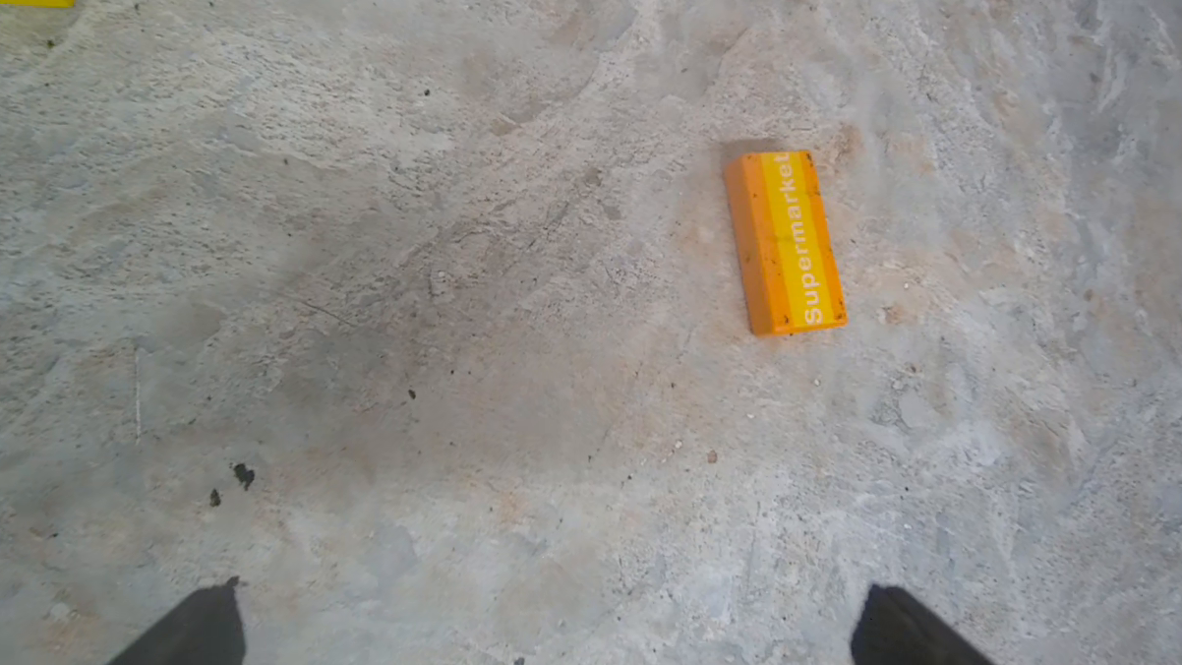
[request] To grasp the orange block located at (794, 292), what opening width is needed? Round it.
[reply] 0.03 m
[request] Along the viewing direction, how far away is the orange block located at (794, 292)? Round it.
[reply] 0.22 m
